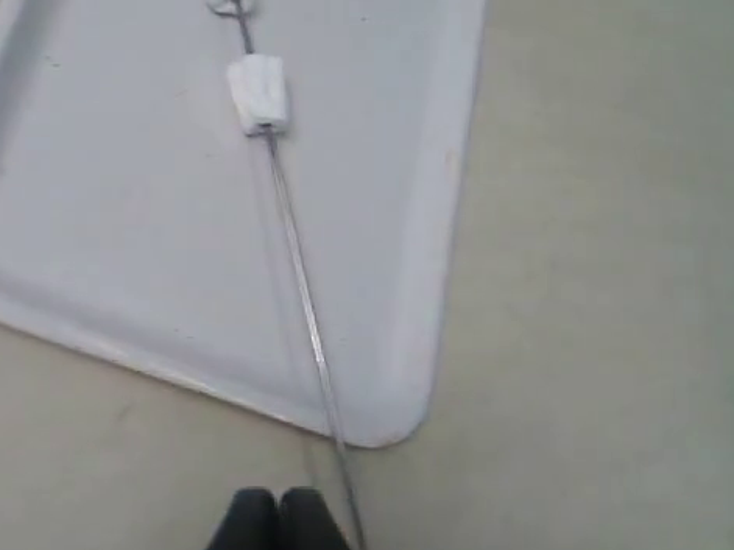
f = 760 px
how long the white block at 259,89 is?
Approx. 1.2 in
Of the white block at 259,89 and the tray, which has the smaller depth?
The tray
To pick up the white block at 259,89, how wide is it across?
Approx. 0.8 in
